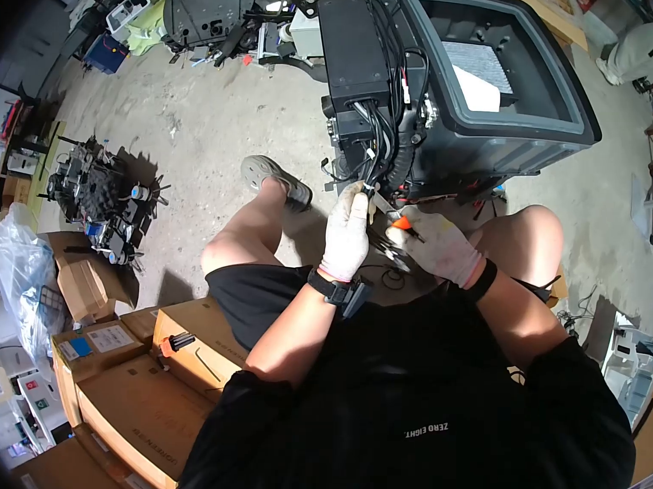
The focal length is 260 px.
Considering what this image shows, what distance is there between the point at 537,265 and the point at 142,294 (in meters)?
1.45

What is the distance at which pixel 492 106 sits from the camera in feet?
1.32

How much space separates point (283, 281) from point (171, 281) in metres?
0.83

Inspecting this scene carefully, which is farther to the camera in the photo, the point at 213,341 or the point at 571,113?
the point at 213,341

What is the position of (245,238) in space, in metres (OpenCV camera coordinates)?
(-0.162, -0.013, 0.512)

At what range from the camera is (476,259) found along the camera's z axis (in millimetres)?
332

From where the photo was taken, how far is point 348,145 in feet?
1.34

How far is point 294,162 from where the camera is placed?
37.04 inches

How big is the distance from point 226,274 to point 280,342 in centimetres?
16.1

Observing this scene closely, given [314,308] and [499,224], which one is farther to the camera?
[499,224]

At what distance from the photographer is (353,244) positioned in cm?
36.9

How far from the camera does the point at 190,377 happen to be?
2.042 feet

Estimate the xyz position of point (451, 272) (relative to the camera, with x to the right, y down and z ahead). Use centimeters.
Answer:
(17.3, 3.8, 33.5)

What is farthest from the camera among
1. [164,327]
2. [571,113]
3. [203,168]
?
[203,168]

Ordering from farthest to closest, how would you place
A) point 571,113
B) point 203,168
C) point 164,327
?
point 203,168, point 164,327, point 571,113

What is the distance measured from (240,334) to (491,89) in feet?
2.26

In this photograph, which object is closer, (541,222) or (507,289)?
(507,289)

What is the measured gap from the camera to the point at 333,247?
381mm

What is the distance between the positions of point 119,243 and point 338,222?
1.11m

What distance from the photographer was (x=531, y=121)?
0.28 meters

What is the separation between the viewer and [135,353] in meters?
0.61

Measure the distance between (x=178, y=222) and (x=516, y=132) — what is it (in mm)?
1111

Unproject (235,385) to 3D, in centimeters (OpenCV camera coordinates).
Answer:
(-13.4, 19.8, 32.0)
